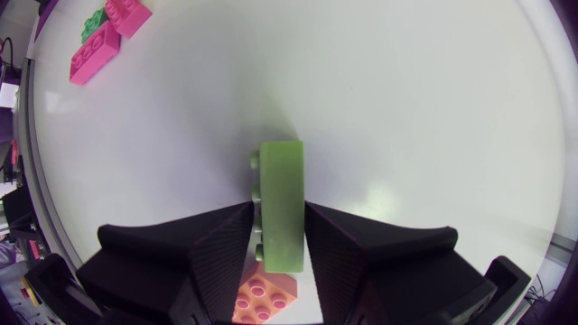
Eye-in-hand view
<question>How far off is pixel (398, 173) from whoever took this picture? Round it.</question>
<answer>Around 11 centimetres.</answer>
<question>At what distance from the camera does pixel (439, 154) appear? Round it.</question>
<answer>I'd estimate 11 centimetres.</answer>
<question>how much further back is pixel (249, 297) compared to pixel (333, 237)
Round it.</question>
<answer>Roughly 4 centimetres farther from the camera.</answer>
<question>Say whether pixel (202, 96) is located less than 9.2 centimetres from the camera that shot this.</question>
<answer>No.</answer>
